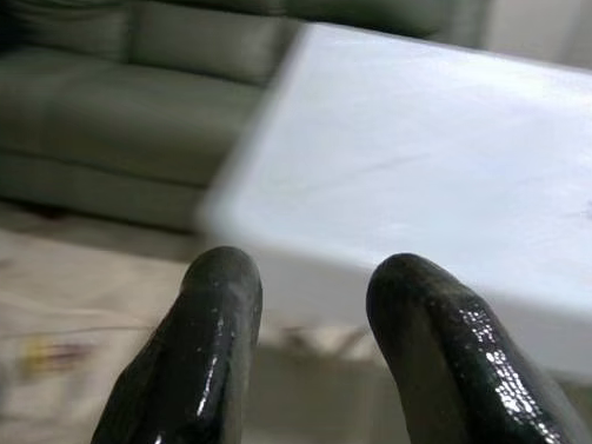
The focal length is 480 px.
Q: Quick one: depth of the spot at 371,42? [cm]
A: 76.3 centimetres from the camera.
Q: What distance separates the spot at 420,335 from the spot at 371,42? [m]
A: Roughly 0.755 metres in a straight line.
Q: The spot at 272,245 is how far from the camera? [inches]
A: 9.3 inches.
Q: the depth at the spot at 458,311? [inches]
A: Close to 2.9 inches.
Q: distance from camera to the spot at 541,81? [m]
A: Its depth is about 0.773 metres.
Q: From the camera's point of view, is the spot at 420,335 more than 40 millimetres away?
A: yes
